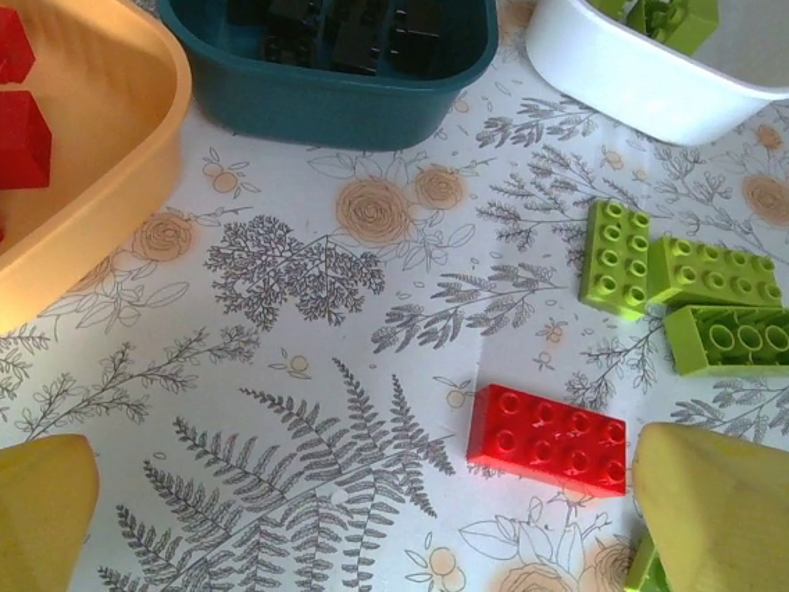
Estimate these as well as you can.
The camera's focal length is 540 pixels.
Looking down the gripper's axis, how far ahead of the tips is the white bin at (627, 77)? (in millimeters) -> about 253 mm
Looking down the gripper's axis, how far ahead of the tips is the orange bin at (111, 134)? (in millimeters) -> about 204 mm
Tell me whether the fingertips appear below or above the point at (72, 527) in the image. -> above
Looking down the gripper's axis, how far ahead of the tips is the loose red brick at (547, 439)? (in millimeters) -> about 102 mm
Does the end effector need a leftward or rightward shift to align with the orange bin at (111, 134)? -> left
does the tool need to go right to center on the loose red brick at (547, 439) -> yes
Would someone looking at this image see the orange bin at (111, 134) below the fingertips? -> no
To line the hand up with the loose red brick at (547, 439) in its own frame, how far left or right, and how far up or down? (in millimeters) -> right: 80 mm; down: 95 mm
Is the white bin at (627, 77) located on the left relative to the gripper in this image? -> no
